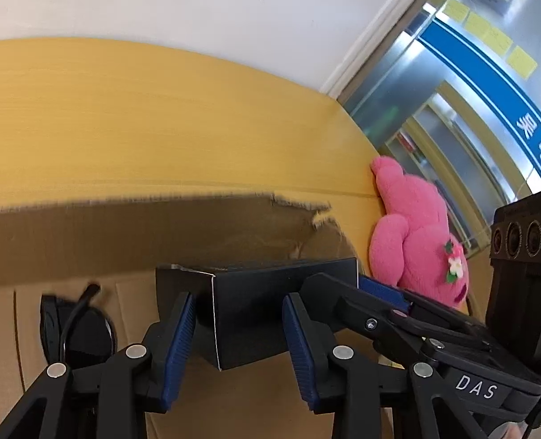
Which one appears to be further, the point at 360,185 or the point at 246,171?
the point at 360,185

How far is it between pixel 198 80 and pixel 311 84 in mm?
421

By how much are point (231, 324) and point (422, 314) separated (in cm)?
13.4

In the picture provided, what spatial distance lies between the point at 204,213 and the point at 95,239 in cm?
7.5

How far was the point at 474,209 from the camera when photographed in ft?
1.876

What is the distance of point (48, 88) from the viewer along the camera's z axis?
0.248 m

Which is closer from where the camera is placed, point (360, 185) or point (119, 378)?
point (119, 378)

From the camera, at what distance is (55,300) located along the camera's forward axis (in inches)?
5.18

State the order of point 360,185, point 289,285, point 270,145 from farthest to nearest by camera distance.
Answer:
point 360,185, point 270,145, point 289,285

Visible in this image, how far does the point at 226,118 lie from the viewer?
0.401 metres

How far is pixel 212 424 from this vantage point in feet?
0.511

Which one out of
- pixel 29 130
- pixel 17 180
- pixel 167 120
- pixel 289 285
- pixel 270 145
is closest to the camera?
pixel 289 285

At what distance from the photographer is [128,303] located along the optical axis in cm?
17.6

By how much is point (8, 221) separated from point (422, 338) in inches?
8.25

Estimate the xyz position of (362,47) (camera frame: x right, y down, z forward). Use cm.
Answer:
(28.6, -50.4, 66.1)

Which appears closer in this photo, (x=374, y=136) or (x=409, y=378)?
(x=409, y=378)

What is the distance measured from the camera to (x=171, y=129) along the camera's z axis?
0.323 metres

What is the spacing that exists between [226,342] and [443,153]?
2.510 feet

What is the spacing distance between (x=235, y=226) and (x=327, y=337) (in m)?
0.136

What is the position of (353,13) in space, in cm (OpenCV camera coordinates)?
(23.9, -54.3, 55.0)

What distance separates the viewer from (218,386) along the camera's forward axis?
0.579 feet

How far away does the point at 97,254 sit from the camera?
0.155 metres

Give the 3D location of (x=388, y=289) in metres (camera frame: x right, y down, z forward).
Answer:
(0.083, 0.047, 0.173)
